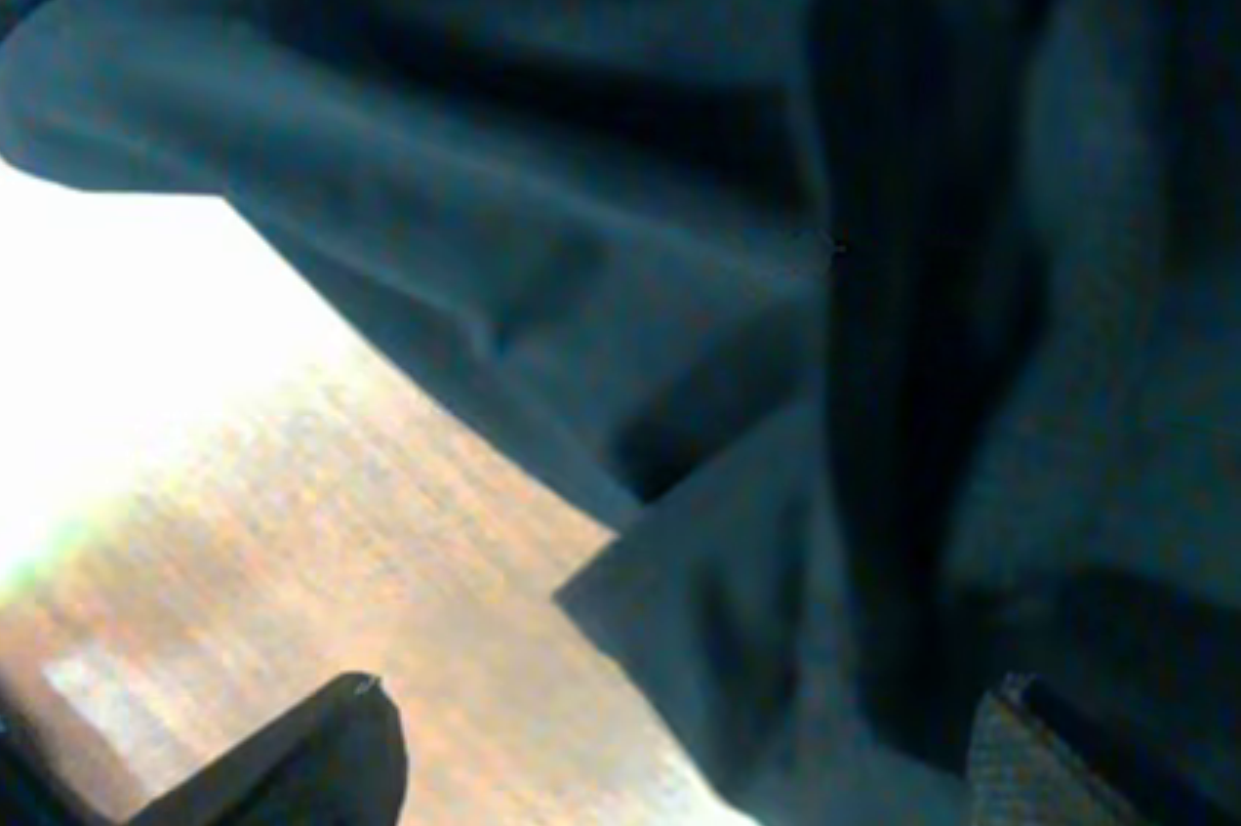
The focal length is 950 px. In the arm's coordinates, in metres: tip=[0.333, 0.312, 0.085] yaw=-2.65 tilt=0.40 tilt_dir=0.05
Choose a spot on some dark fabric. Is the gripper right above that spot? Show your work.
Dark fabric: pixel (1131, 414)
Where the gripper would land: (809, 525)
Offset right in the picture ≈ 0.043 m
Offset up in the picture ≈ 0.020 m
Picture right, in the arm's axes = (cos(yaw), sin(yaw)) = (cos(-2.65), sin(-2.65)) = (-0.882, -0.472)
Picture up, in the arm's axes = (-sin(yaw), cos(yaw)) = (0.472, -0.882)
Move = offset right × picture right + offset up × picture up = 0.043 × (-0.882, -0.472) + 0.020 × (0.472, -0.882) = (-0.028, -0.038) m
Target = tip + move = (0.333, 0.312) + (-0.028, -0.038) = (0.305, 0.274) m
Distance to move = √((-0.028)² + (-0.038)²) = 0.047 m
Lined up (within 0.02 m)? 0.047 ≥ 0.02, so no
